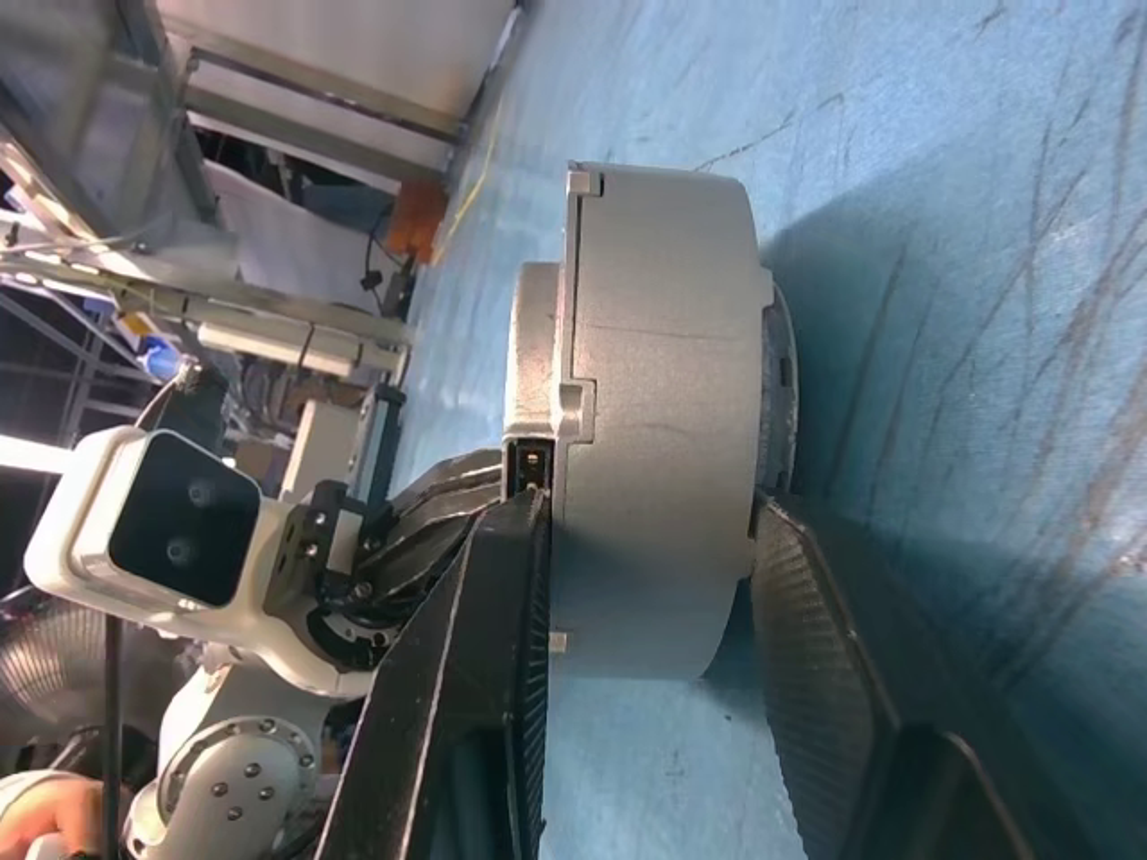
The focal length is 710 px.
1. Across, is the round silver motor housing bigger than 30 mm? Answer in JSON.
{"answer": true}
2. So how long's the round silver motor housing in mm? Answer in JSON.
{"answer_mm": 77}
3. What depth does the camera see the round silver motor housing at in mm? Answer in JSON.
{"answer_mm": 93}
